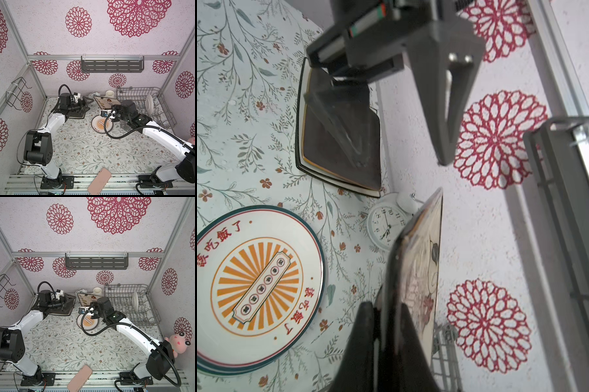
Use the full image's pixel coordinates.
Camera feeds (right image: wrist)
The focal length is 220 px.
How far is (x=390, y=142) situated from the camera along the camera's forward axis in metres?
0.680

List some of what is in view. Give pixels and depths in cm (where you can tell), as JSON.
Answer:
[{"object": "round white alarm clock", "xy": [384, 223], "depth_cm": 46.7}, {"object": "square flower-patterned cream plate", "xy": [424, 257]}]

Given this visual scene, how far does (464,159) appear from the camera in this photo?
1.771 ft

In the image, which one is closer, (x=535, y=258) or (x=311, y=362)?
(x=311, y=362)

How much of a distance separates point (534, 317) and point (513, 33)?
0.558 metres

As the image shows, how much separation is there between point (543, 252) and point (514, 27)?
0.455 m

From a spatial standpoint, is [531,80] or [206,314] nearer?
[206,314]

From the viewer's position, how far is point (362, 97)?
208 mm

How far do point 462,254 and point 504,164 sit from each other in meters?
0.212

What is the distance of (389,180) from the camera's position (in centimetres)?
63.7

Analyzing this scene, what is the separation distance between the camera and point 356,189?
18.51 inches

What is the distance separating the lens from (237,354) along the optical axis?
9.86 inches

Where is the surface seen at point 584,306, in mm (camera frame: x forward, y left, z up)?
(307, -256, -138)

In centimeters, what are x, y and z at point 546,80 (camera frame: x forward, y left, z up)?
(45.0, -30.8, 21.6)

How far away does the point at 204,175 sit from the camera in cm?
27.8

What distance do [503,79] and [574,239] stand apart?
0.355 meters

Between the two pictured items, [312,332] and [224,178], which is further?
[312,332]

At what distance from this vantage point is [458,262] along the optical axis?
0.531 metres
